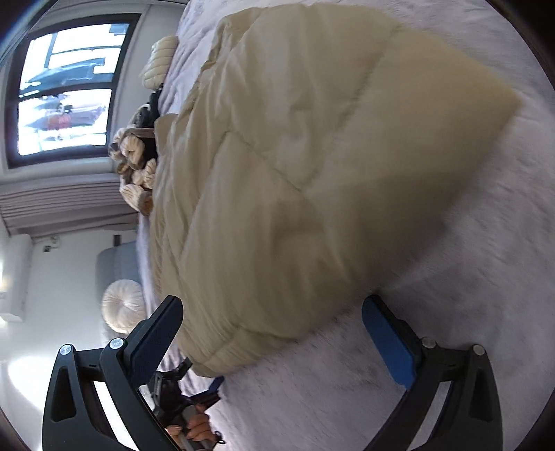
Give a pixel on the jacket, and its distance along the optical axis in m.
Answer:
(313, 156), 0.073 m

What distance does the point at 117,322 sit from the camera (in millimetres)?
1011

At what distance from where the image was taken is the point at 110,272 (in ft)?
4.285

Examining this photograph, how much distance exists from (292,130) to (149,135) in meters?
0.799

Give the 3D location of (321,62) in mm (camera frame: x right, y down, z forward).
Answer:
(19, -67, 60)

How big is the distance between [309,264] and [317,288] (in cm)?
1.2

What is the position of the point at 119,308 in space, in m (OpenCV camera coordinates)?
(-0.973, 0.460, 1.058)

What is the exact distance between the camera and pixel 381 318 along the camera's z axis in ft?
0.270

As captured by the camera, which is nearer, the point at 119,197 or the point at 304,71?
the point at 304,71

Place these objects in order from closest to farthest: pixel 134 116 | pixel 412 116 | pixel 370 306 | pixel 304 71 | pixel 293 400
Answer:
pixel 412 116, pixel 304 71, pixel 370 306, pixel 293 400, pixel 134 116

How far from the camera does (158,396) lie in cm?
24.8

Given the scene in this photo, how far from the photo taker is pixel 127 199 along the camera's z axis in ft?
2.739

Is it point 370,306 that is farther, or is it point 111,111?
point 111,111

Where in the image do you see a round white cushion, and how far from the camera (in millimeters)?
[121,309], 1059 millimeters

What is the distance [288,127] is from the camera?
0.079m

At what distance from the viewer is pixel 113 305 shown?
1.062 m

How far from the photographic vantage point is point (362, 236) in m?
0.068

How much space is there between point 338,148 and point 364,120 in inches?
0.54

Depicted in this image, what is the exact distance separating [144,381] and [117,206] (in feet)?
7.170
